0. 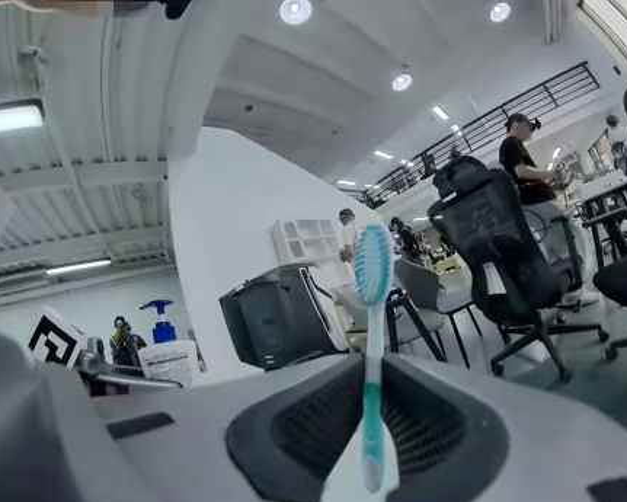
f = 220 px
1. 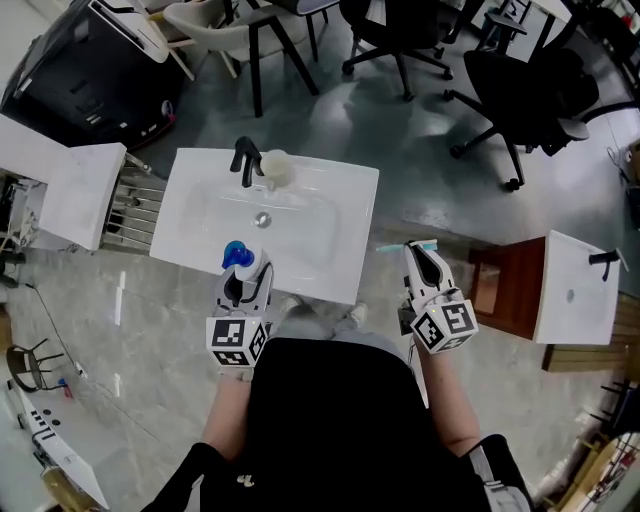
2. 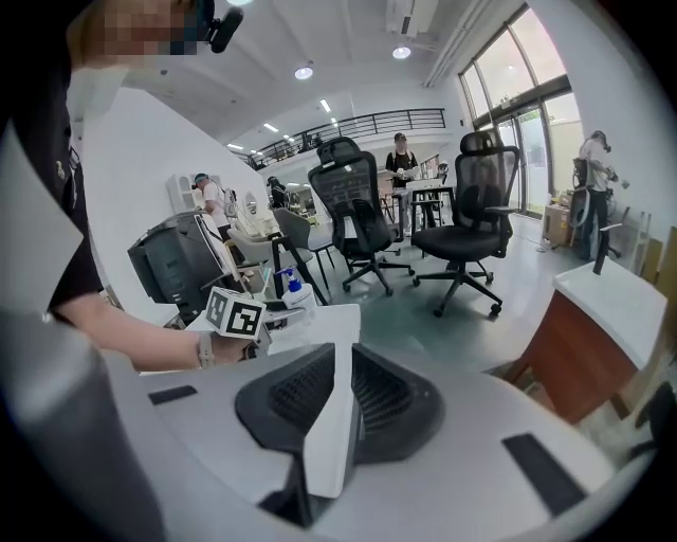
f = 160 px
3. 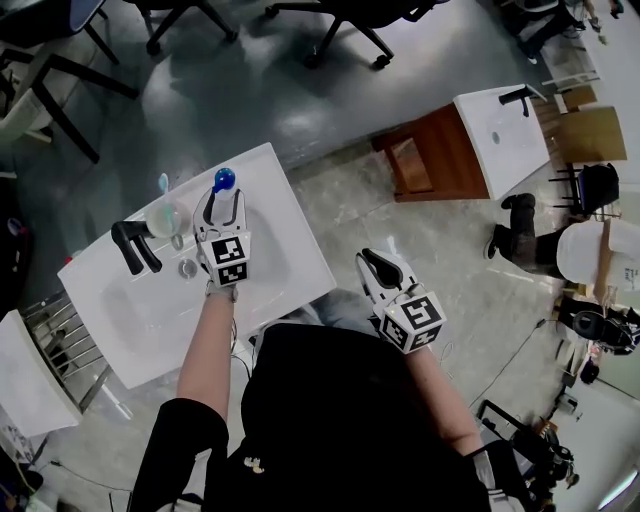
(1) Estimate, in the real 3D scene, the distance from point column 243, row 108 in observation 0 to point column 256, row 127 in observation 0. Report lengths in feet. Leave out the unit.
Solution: 2.4
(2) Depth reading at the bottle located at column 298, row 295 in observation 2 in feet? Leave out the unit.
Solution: 1.1
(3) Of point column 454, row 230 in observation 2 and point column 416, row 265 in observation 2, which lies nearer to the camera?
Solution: point column 454, row 230 in observation 2
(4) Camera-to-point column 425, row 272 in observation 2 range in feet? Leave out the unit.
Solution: 4.5
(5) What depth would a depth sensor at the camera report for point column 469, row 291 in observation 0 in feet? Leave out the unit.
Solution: 4.0
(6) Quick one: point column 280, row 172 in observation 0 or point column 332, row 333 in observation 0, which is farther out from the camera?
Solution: point column 280, row 172 in observation 0
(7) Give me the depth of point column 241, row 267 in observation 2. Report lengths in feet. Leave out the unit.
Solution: 4.5
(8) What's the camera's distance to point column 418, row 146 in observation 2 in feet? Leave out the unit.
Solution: 14.0
